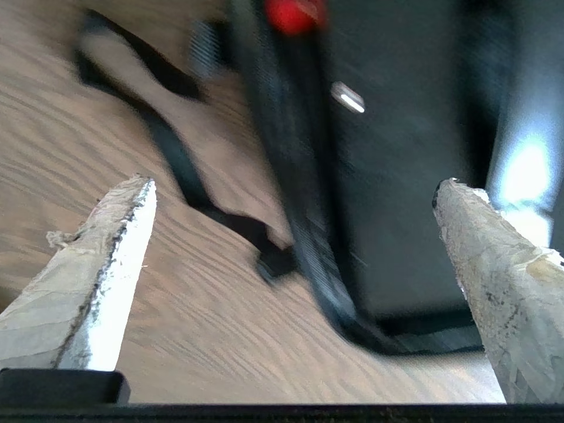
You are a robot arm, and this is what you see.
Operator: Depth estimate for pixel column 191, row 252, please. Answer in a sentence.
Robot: The camera is separated from pixel column 191, row 252 by 0.378 metres.
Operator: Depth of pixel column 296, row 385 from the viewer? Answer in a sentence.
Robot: The distance between the lens and pixel column 296, row 385 is 0.434 metres.
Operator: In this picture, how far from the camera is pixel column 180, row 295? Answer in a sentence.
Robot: The range from the camera to pixel column 180, row 295 is 0.396 metres.
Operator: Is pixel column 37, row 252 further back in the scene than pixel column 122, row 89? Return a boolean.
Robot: true
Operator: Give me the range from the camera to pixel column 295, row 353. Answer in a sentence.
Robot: Measured from the camera, pixel column 295, row 353 is 0.419 metres away.
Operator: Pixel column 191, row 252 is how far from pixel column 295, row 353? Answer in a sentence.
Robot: The distance of pixel column 295, row 353 from pixel column 191, row 252 is about 0.162 metres.
